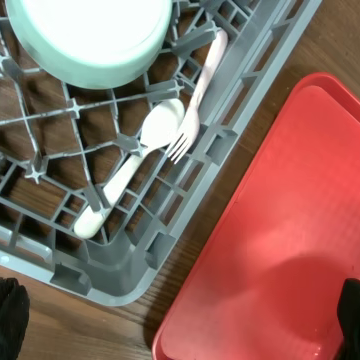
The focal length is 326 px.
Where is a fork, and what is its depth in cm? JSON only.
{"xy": [198, 90], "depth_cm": 30.5}
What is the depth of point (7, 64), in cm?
24.5
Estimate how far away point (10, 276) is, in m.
0.31
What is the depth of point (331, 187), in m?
0.43
